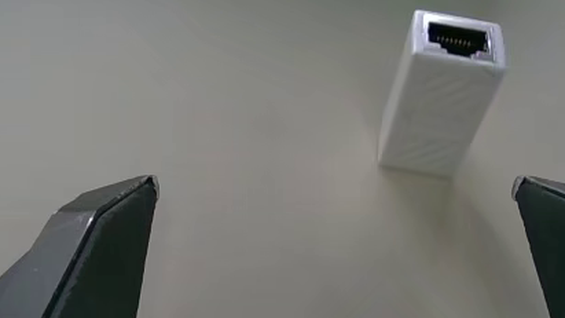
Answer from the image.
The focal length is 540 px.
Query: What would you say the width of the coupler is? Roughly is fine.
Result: Maybe 21 mm.
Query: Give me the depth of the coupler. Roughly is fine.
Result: Estimated at 121 mm.
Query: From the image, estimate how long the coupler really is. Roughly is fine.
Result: close to 39 mm
